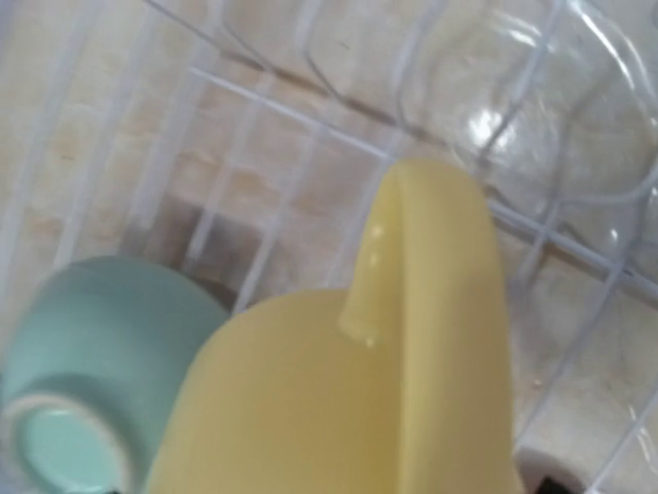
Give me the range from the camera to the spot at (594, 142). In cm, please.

18.4

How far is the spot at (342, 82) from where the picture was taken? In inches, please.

8.8

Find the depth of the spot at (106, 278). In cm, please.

19.6

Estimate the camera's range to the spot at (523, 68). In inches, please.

7.6

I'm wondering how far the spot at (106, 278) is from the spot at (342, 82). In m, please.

0.128

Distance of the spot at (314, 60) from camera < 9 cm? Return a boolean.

False

